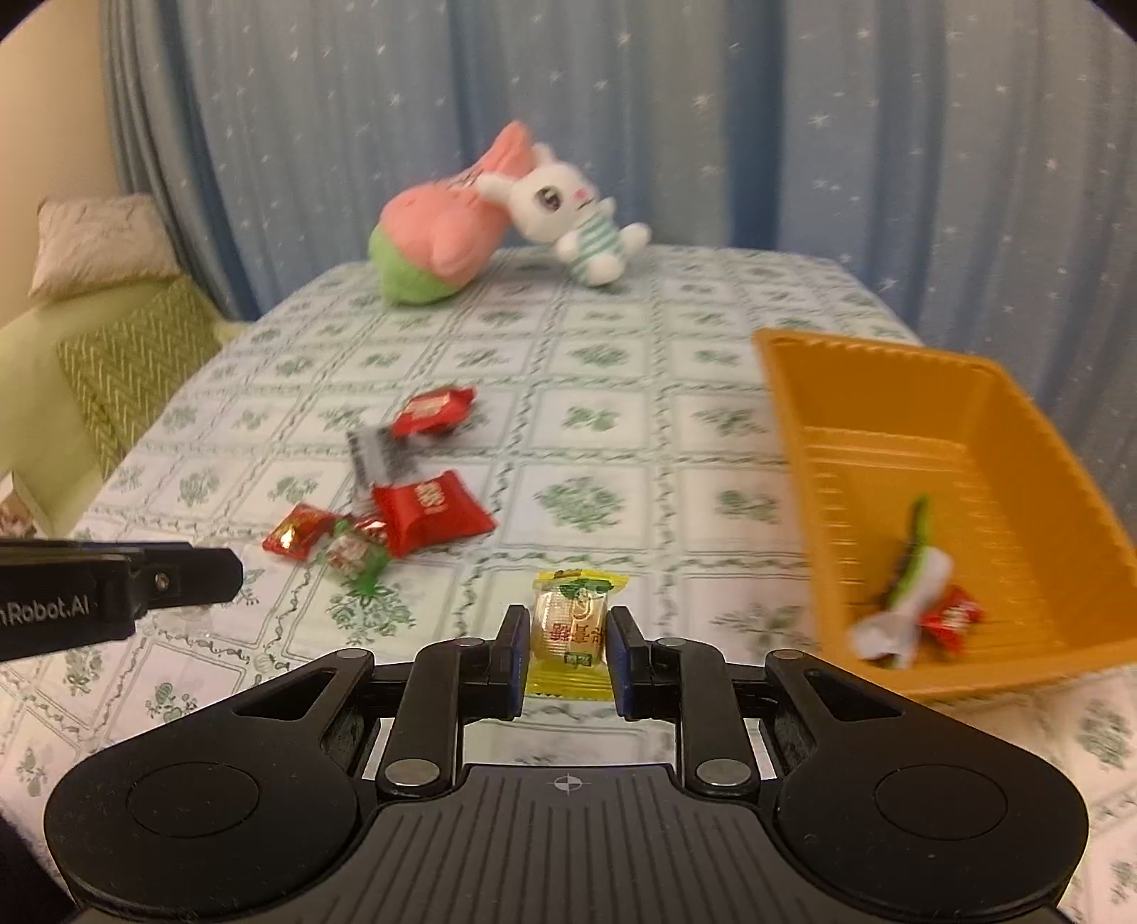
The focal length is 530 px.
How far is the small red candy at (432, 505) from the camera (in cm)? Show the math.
Actual span ≈ 3.6 cm
Opposite edges: (425, 480), (443, 542)
Apparent span = √((443 − 425)² + (542 − 480)²) = 65 px
Distance = focal length × actual span / apparent span = 530 × 3.6 / 65 = 29.4 cm
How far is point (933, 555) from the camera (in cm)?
24.9
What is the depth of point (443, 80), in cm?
72.3
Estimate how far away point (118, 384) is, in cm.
86.0
